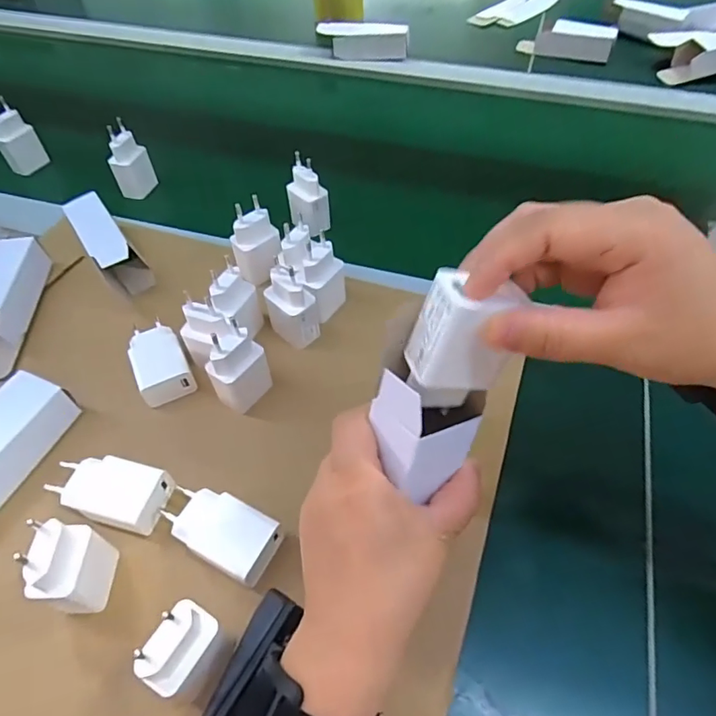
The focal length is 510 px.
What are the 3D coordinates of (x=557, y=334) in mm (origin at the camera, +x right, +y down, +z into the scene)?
(75, -9, 190)

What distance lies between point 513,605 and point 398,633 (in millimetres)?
116

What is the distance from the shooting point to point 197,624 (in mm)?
266

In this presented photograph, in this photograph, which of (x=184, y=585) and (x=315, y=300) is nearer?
(x=184, y=585)

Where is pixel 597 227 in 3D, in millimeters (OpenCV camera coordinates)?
(83, -46, 177)

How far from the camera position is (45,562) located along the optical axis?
27.1cm

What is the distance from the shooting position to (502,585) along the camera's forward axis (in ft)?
1.022

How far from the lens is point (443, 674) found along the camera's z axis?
0.289 metres

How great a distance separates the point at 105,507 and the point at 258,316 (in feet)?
0.619

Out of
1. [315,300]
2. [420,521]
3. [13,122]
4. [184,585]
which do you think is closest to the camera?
[420,521]

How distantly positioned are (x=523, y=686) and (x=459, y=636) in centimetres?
4.1

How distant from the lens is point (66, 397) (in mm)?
377

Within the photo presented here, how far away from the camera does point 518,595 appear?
1.011 ft

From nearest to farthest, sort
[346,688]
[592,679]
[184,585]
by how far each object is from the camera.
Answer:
[346,688]
[592,679]
[184,585]

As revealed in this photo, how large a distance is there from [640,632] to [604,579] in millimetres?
32

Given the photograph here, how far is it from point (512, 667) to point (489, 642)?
0.66 inches

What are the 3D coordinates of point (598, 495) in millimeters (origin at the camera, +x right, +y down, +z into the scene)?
(197, 113, 417)

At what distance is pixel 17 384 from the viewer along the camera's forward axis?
0.377 meters

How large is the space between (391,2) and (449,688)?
1021 mm

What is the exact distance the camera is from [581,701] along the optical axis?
27.7 centimetres

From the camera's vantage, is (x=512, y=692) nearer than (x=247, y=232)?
Yes

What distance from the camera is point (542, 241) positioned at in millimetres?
184

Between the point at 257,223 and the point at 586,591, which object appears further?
the point at 257,223
